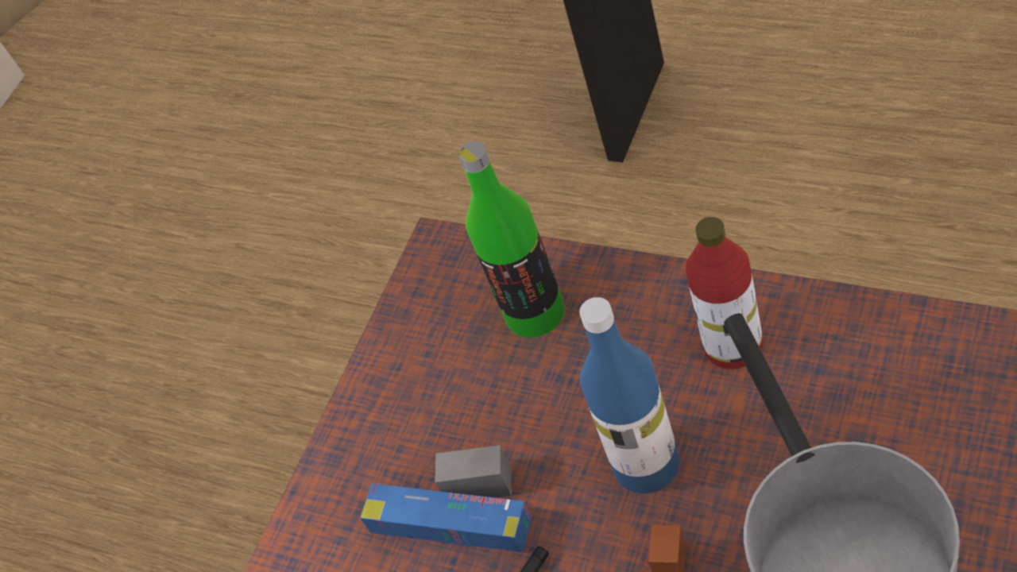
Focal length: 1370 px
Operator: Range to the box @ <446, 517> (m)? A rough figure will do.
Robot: 1.5 m
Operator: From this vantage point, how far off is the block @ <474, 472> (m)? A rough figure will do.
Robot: 1.5 m
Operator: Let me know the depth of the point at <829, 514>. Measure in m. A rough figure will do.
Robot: 1.4 m
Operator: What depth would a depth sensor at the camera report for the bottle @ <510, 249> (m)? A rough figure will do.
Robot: 1.5 m
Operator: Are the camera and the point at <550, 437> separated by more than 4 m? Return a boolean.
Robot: false
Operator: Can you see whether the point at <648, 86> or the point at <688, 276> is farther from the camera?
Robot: the point at <648, 86>
